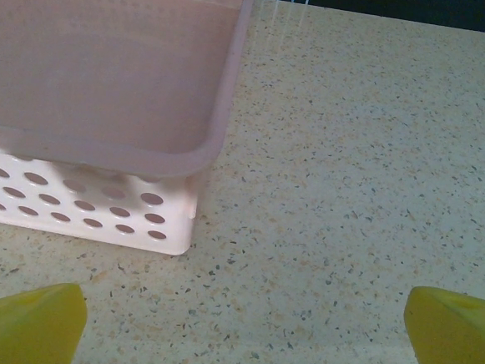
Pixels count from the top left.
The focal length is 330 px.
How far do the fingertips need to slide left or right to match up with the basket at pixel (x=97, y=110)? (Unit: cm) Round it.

Left 10 centimetres

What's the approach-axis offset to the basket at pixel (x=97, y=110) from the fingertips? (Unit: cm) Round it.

16 centimetres

